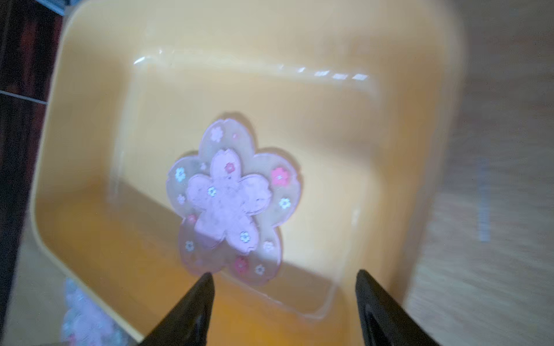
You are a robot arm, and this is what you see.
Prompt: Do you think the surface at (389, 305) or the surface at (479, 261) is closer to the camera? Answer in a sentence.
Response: Of the surface at (479, 261) and the surface at (389, 305), the one nearer the lens is the surface at (389, 305).

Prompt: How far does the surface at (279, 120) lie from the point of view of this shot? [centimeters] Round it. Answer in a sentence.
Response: From the viewpoint of this photo, the surface at (279, 120) is 18 cm away.

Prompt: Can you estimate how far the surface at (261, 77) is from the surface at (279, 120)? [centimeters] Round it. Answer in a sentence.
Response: The surface at (279, 120) and the surface at (261, 77) are 4 cm apart.

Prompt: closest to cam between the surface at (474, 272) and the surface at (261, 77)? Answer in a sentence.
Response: Between the surface at (474, 272) and the surface at (261, 77), the lens is nearest to the surface at (474, 272).

